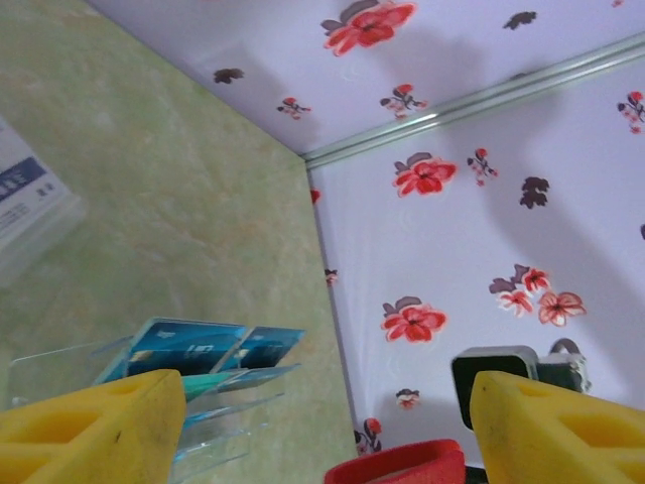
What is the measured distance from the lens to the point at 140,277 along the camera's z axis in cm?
34.8

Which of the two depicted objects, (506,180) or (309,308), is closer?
(309,308)

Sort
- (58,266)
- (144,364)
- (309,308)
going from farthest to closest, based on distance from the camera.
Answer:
(309,308), (58,266), (144,364)

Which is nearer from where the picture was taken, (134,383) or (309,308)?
(134,383)

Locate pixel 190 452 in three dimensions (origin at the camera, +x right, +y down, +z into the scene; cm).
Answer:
(-11.7, 18.7, 34.8)

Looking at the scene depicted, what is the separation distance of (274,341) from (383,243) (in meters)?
0.474

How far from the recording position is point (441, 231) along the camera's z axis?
0.734 metres

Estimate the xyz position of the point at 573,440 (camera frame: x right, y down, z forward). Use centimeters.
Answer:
(4.0, 3.2, 6.3)

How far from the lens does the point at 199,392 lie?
0.924 ft

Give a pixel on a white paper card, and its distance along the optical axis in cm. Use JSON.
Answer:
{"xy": [26, 192], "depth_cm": 25.0}

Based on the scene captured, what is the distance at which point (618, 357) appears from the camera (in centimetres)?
60.8

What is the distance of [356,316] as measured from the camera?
77.7 cm

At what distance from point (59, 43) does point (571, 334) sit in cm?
76.4

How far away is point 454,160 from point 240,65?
0.423 m

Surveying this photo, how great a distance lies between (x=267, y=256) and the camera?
1.859 ft

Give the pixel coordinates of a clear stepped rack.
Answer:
[60,368]

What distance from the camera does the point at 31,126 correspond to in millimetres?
289

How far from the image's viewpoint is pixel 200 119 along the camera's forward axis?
494mm

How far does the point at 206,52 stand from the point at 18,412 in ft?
1.668
